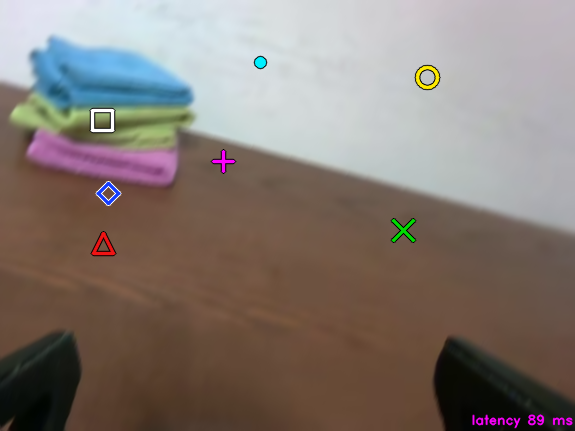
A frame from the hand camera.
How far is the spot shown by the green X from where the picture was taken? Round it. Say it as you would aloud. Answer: fifty-three centimetres
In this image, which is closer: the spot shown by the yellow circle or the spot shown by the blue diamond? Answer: the spot shown by the blue diamond
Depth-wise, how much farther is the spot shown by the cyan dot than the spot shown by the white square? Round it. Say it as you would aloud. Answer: nineteen centimetres
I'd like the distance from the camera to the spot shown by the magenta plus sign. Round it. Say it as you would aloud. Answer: fifty-four centimetres
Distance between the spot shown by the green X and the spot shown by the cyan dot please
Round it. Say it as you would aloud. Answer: thirty-two centimetres
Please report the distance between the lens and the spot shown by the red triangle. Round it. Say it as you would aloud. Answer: thirty-three centimetres
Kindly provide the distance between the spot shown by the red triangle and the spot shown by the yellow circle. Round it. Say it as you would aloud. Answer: fifty-three centimetres
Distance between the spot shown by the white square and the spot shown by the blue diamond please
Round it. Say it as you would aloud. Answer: eight centimetres
